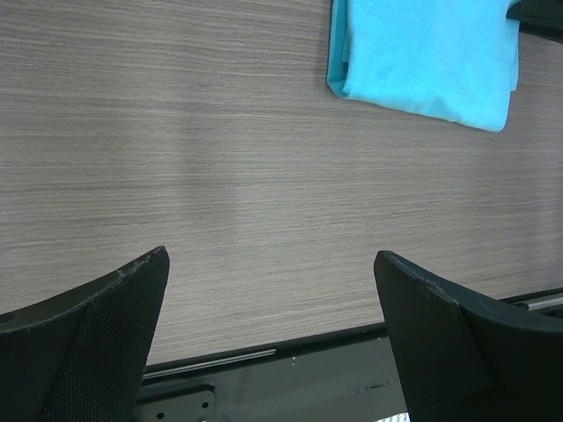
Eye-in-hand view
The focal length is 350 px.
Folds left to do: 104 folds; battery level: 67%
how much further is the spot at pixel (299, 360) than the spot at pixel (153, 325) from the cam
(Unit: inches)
Around 9.2 inches
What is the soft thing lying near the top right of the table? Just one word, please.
Cloth
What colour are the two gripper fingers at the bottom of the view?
Black or very dark grey
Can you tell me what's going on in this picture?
A gripper's two fingers hover over a wood-grain tabletop with a folded bright blue cloth near the top right.
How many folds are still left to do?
There are 104 folds left to do.
